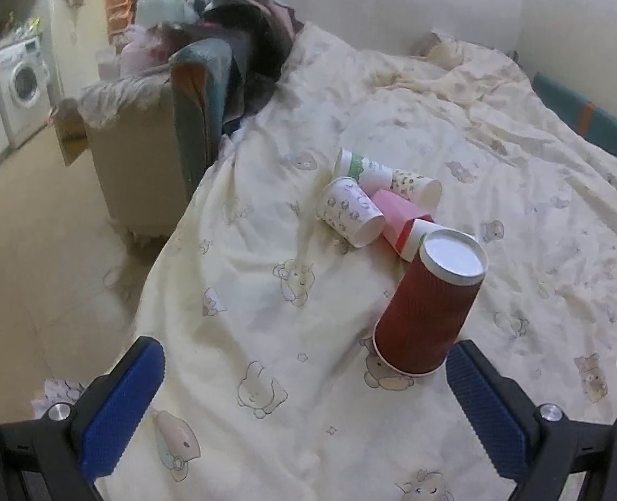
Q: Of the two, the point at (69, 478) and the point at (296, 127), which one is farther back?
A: point at (296, 127)
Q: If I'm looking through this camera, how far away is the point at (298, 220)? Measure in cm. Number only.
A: 43.4
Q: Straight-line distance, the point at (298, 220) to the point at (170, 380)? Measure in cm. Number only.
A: 26.2
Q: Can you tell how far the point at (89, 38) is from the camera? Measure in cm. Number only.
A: 214.6
